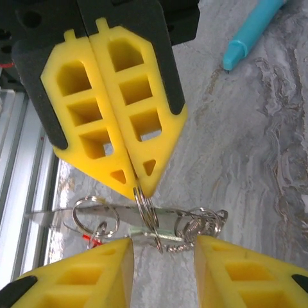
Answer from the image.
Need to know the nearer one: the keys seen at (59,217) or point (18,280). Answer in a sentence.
I'd say point (18,280).
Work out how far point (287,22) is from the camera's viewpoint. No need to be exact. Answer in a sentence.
That's 0.41 metres.
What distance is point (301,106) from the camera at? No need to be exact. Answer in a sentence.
It's roughly 0.34 metres from the lens.
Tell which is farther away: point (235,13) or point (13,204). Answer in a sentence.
Point (235,13) is farther.
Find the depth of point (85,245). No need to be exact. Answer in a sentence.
The depth is 0.26 metres.
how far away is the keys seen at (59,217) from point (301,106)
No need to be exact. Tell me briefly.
Looks like 0.35 metres.
